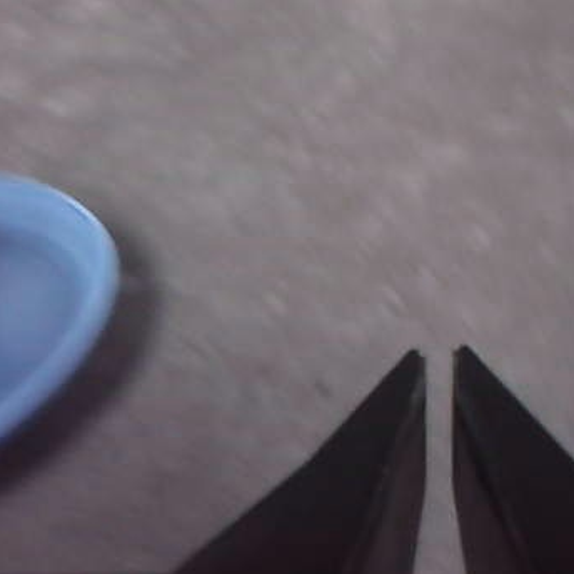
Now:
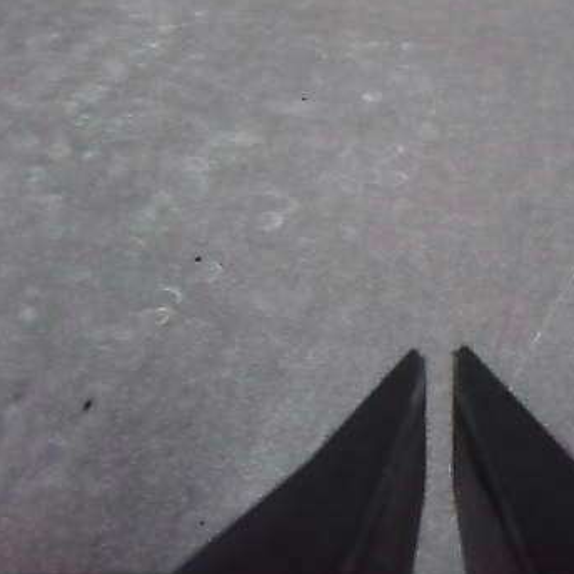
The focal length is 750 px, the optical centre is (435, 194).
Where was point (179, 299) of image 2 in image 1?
[397, 303]
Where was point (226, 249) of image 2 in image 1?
[438, 261]
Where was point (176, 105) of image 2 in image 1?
[395, 119]
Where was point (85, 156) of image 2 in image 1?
[321, 164]
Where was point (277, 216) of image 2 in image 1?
[484, 234]
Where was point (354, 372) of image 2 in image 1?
[548, 391]
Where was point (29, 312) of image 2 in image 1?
[278, 303]
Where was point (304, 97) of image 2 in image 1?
[509, 115]
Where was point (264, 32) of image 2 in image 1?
[474, 47]
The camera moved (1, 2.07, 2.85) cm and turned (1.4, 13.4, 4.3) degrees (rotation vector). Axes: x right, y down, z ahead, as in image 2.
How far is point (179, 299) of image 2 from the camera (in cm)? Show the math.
In image 1: (397, 303)
Lens distortion: small
With the camera's turn undone = (397, 303) rotated by (-1.4, -13.4, -4.3) degrees = (225, 336)
Disparity in x = 225 - 179 = 46 px
Pixels from centre = 225 - 435 = -210 px
Depth = (focal length * move right - pixels from centre * move ahead) / disparity = (750 * 1 - (-210) * 2.85) / 46 = (750 - (-598.5)) / 46 = 1348.5 / 46 = 29.3 cm
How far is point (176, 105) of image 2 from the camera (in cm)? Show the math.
In image 1: (395, 119)
Lens distortion: small
With the camera's turn undone = (395, 119) rotated by (-1.4, -13.4, -4.3) degrees = (209, 145)
Disparity in y = 145 - 105 = 40 px
Pixels from centre = 145 - 194 = -49 px
Depth = (focal length * move down - pixels from centre * move ahead) / disparity = (750 * 2.07 - (-49) * 2.85) / 40 = (1552.5 - (-139.65)) / 40 = 1692.15 / 40 = 42.3 cm
